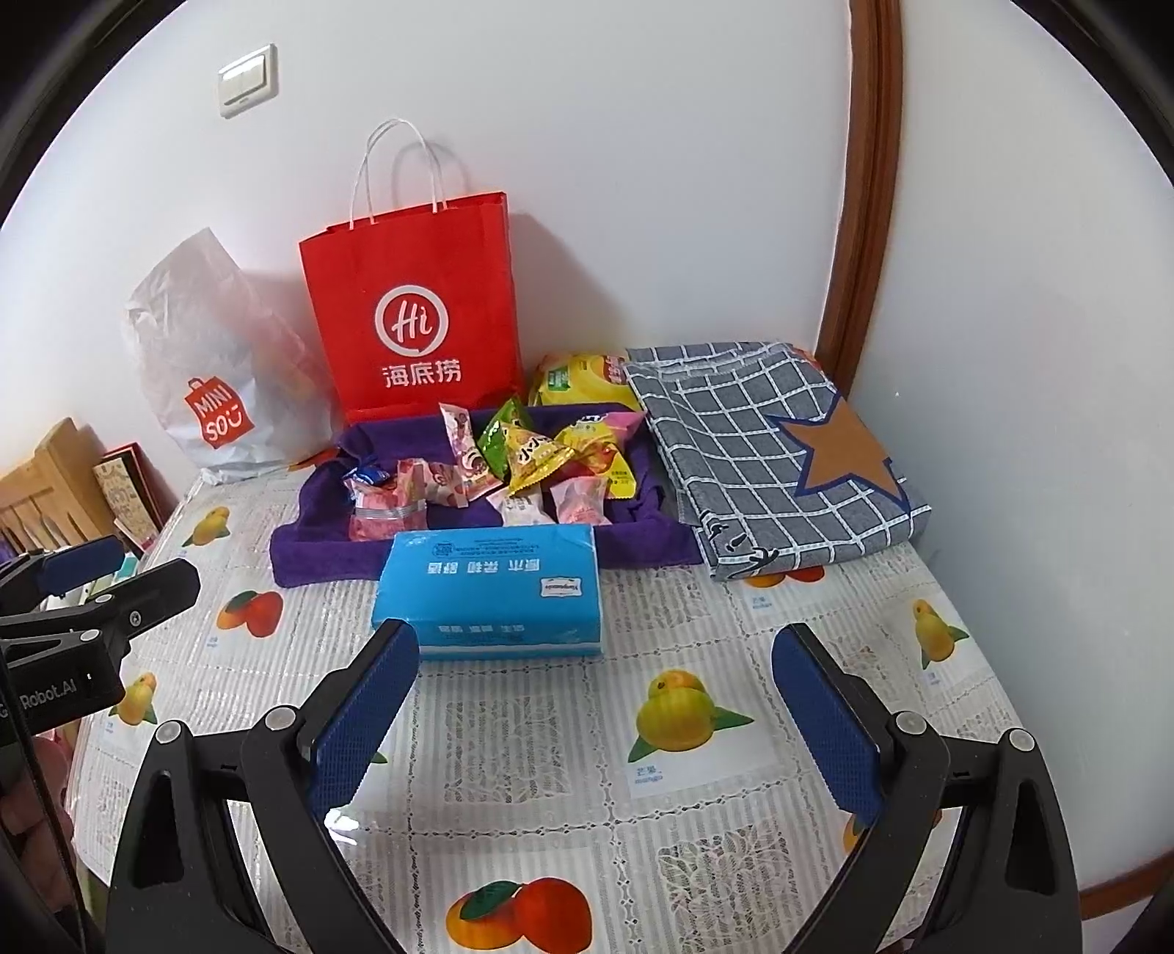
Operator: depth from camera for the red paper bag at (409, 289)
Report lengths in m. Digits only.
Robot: 0.401
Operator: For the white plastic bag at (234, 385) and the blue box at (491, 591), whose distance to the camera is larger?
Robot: white plastic bag
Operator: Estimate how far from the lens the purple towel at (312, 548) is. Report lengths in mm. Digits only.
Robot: 335
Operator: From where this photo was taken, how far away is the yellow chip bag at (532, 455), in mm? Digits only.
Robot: 400
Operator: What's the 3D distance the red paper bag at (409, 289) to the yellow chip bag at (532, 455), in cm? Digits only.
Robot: 22.3
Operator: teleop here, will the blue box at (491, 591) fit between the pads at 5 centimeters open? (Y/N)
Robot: N.
